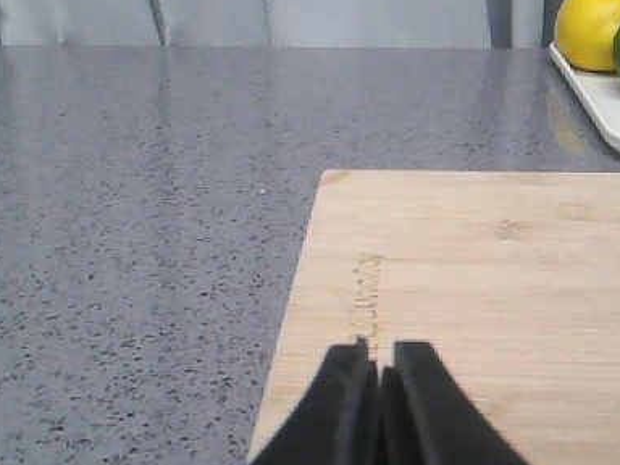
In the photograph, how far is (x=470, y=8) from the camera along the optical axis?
2.144ft

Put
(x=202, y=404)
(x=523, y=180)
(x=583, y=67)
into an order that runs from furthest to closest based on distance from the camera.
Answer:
(x=583, y=67), (x=523, y=180), (x=202, y=404)

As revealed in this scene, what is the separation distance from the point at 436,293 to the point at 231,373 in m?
0.073

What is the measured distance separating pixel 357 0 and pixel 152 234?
38.0 centimetres

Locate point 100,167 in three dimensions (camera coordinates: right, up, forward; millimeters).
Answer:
(-111, 35, 435)

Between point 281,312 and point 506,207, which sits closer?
point 281,312

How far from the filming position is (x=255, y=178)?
1.354 feet

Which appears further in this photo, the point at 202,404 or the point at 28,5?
the point at 28,5

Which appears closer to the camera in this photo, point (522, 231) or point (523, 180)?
point (522, 231)

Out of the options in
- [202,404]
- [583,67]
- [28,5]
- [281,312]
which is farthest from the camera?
[28,5]

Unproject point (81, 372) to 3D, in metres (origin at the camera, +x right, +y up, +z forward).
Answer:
(-0.073, -0.045, 0.264)

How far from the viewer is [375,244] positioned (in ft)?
0.986

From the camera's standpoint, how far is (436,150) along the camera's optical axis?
44.2 cm

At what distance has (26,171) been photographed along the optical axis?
431 millimetres

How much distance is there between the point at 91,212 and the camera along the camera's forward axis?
380 millimetres

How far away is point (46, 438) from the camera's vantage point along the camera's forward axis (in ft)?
0.776

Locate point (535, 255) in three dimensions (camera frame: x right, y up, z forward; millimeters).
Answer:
(84, -9, 289)

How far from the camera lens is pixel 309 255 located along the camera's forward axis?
0.296 metres

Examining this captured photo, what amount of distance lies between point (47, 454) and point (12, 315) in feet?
0.273

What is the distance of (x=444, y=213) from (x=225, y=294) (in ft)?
0.311

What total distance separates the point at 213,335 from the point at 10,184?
0.618ft

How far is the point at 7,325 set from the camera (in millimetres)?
293

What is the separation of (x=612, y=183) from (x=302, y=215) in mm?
142
